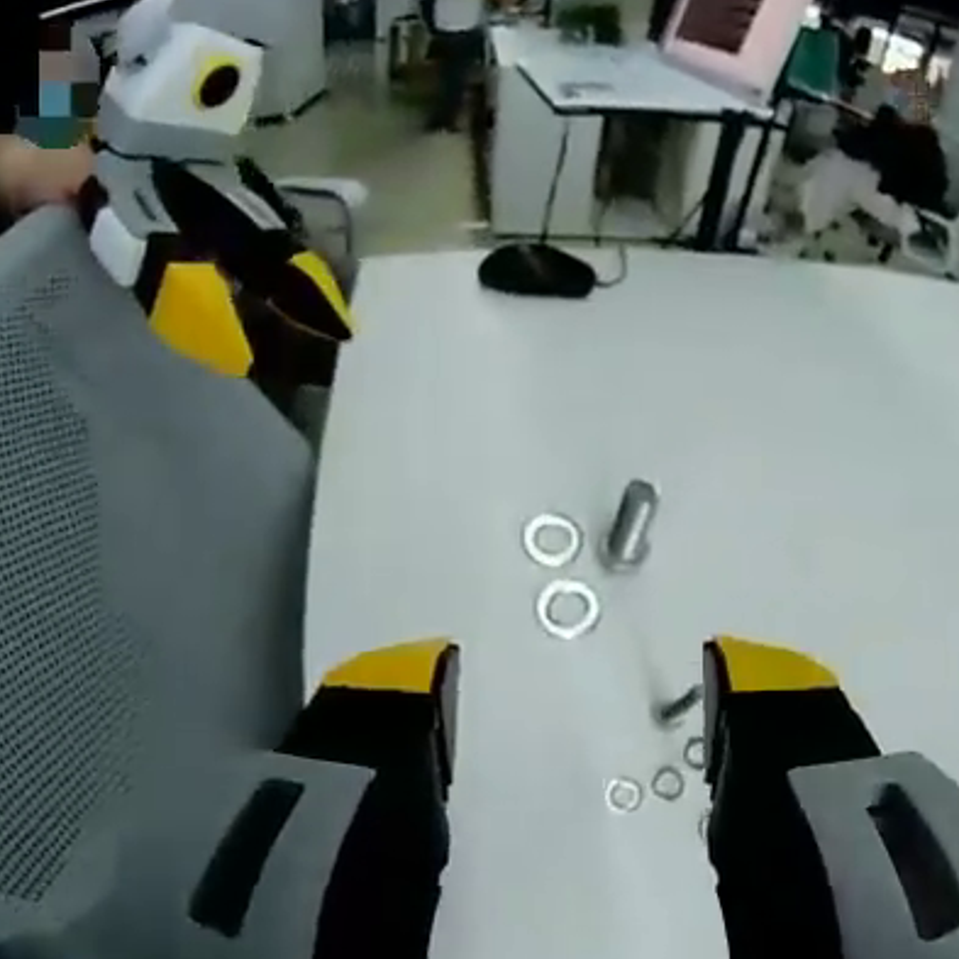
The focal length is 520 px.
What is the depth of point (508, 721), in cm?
22.8
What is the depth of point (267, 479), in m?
0.286
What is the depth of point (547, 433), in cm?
36.4
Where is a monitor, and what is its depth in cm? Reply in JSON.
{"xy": [735, 20], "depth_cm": 50.3}
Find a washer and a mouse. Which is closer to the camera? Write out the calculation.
Washer: at (557, 589), depth: about 28.3 cm
Mouse: at (523, 269), depth: about 47.0 cm
Depths: 28.3 < 47.0
Closer to the camera: washer
